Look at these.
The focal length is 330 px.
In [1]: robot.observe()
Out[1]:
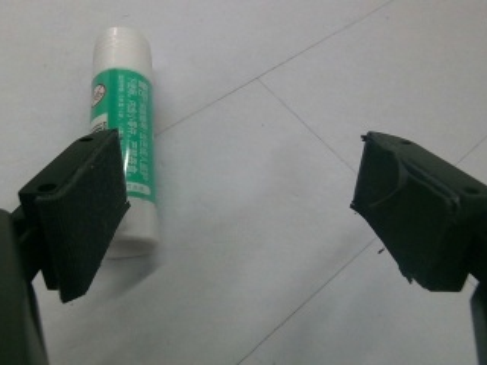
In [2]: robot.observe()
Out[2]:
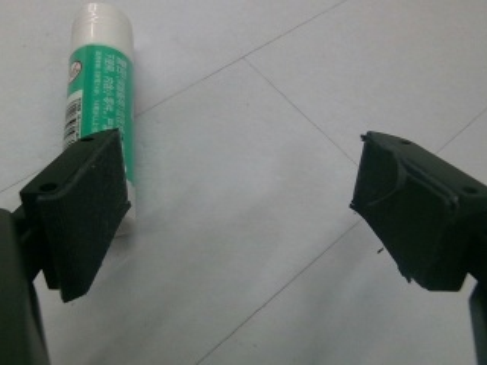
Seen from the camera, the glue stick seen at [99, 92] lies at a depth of 12 cm.
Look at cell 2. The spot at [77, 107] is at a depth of 11 cm.
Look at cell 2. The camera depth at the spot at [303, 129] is 15 cm.
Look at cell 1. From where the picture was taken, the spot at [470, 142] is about 17 cm away.
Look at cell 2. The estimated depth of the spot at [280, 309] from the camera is 12 cm.
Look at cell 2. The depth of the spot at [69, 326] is 11 cm.
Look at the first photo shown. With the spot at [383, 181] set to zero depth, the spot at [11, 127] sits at 4 cm.
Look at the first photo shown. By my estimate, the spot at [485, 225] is 8 cm from the camera.
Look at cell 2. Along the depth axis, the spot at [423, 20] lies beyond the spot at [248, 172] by 5 cm.
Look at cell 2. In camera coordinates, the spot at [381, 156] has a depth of 9 cm.
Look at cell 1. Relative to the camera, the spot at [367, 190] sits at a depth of 10 cm.
